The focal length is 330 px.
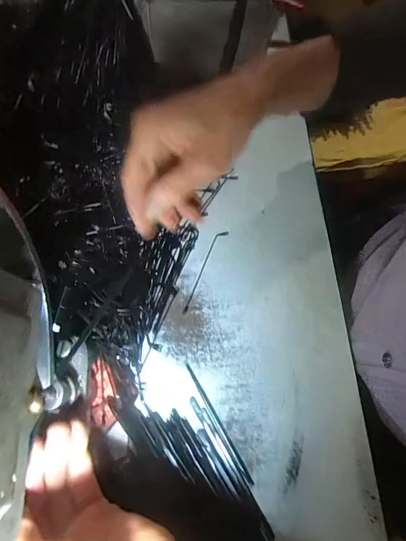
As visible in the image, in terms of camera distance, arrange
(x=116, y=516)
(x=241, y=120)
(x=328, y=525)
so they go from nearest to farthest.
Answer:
(x=116, y=516), (x=241, y=120), (x=328, y=525)

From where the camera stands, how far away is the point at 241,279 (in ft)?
0.991

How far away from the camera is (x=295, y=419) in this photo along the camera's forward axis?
26.6 cm

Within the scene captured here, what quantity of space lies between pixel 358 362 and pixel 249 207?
0.171 m

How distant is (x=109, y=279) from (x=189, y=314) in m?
0.076

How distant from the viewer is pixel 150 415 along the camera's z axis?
0.864 feet

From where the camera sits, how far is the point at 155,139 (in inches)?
8.46

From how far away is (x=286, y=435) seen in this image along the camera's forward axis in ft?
0.864

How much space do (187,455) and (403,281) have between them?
7.75 inches

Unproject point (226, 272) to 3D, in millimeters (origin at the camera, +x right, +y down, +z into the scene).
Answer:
(22, 2, 304)

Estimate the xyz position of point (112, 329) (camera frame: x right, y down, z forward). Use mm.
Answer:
(-75, 49, 275)

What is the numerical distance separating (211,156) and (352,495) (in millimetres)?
270

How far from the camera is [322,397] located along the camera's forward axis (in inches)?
10.64

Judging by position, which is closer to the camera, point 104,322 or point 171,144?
point 171,144

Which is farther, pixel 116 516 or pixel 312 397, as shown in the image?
pixel 312 397

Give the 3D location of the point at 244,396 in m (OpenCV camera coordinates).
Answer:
(0.034, 0.104, 0.272)

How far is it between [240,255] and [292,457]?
0.564 feet

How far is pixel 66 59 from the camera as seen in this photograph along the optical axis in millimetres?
353

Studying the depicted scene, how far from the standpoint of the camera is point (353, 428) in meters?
0.262

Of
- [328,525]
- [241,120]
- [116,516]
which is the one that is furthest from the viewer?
[328,525]

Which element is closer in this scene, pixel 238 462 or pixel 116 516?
pixel 116 516

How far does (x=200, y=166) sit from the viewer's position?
222 mm

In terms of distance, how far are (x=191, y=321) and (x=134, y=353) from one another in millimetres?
55
